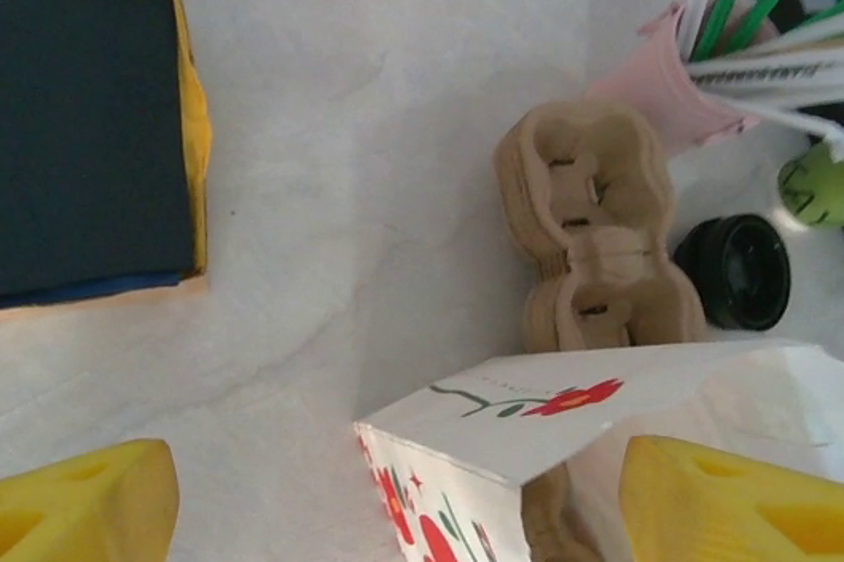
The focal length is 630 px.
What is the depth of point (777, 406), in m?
0.21
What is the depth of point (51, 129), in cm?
36.6
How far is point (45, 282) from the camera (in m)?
0.34
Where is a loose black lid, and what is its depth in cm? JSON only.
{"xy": [738, 273], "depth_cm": 48.7}
